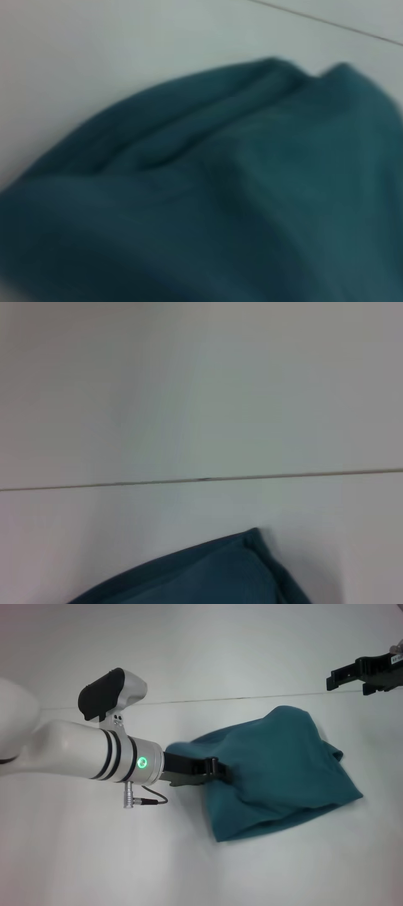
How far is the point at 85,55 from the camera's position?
0.890 ft

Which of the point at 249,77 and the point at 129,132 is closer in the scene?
the point at 129,132

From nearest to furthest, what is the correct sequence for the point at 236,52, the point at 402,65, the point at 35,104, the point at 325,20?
the point at 35,104 → the point at 236,52 → the point at 325,20 → the point at 402,65

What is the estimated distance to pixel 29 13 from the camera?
0.26 m

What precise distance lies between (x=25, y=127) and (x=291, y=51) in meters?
0.23

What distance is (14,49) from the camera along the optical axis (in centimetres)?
24.5

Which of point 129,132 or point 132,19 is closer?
point 129,132

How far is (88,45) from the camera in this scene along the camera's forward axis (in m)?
0.28

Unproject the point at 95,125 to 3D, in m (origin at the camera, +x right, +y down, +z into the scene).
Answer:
(-0.047, -0.012, 0.251)

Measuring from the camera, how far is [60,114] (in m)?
0.25

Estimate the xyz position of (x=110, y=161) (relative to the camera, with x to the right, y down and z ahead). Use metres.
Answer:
(-0.040, 0.005, 0.244)

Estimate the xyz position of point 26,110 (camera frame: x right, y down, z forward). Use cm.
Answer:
(-7.3, -1.7, 23.5)

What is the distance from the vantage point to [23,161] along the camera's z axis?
22.4 cm

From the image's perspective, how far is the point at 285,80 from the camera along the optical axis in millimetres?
354

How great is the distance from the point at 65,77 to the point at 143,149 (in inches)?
1.92

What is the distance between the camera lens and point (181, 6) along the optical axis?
0.34m

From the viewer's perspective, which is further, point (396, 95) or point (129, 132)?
point (396, 95)

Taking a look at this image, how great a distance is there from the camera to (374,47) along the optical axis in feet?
1.69

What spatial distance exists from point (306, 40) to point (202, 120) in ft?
0.58

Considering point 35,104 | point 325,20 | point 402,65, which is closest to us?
point 35,104

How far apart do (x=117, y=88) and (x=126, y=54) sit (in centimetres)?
2.4

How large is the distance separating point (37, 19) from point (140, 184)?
0.09 m
